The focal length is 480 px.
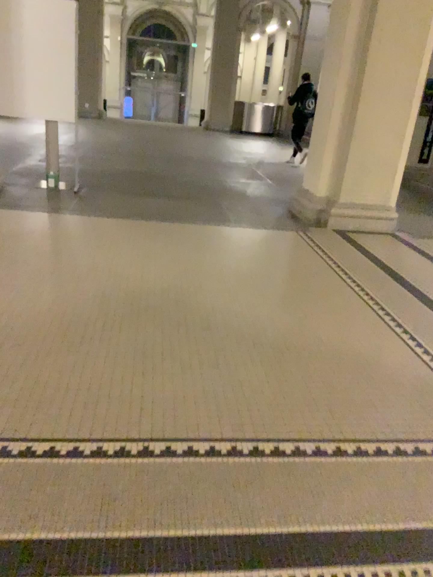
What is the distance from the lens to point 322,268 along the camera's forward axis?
384 centimetres

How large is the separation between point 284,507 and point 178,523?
344mm

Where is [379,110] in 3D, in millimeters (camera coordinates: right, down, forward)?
(1608, -1693, 4770)

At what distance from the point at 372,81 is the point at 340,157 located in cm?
76

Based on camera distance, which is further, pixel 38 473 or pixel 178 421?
pixel 178 421

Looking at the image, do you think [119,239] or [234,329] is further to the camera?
[119,239]

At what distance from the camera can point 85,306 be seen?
108 inches

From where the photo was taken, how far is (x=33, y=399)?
6.29ft

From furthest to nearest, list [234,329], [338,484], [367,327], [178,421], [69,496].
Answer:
[367,327] > [234,329] > [178,421] > [338,484] > [69,496]

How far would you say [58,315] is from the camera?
260cm

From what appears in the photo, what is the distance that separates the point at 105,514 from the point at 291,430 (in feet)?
2.56

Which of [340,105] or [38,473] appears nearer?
[38,473]

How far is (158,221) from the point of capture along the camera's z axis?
179 inches

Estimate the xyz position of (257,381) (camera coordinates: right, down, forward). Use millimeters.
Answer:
(189, 451, 2211)

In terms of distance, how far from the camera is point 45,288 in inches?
114

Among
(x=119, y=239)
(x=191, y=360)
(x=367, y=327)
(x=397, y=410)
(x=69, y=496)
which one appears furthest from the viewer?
(x=119, y=239)

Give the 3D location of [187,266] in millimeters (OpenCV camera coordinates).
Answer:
(-207, -118, 3518)

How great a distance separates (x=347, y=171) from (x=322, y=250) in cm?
113

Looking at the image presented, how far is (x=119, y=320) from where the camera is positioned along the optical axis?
8.65 ft

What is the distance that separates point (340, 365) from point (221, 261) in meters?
1.51

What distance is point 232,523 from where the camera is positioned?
146 cm

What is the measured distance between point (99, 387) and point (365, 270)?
2.56 m

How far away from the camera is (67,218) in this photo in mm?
4336
